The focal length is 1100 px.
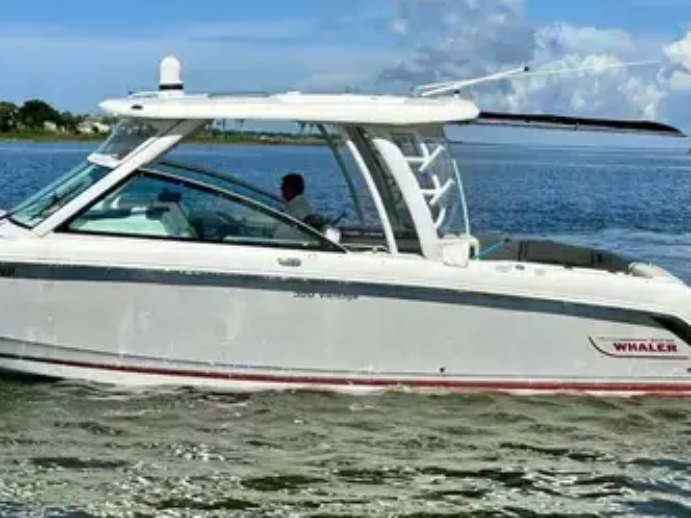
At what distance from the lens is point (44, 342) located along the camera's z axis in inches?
353

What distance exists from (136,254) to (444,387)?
2834 mm

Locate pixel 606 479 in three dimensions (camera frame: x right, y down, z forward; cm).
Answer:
(182, 154, 801)

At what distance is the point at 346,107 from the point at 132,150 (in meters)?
1.86

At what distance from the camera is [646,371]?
31.8 feet

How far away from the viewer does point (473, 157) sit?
1016 cm

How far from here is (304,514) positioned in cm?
687

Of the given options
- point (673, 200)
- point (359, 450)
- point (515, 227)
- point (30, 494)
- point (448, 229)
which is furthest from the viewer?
point (673, 200)

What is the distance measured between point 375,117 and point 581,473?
3287 millimetres

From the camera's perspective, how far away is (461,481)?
769cm

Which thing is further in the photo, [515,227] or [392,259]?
[515,227]

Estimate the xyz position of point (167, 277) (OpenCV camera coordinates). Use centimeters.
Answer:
(-143, 15, 878)

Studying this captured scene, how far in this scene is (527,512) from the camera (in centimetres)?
722

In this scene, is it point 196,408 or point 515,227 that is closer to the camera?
point 196,408

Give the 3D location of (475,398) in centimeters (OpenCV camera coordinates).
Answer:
(108, 116, 943)

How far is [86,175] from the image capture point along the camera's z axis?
909 centimetres

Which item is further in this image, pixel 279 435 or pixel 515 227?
pixel 515 227

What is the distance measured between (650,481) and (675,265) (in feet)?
46.4

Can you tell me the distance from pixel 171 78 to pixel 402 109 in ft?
6.74

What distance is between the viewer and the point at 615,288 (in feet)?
30.7

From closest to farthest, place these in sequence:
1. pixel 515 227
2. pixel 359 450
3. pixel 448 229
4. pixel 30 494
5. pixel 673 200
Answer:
pixel 30 494 < pixel 359 450 < pixel 448 229 < pixel 515 227 < pixel 673 200

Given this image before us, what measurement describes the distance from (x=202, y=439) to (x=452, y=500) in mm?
1959

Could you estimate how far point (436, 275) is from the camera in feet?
29.6
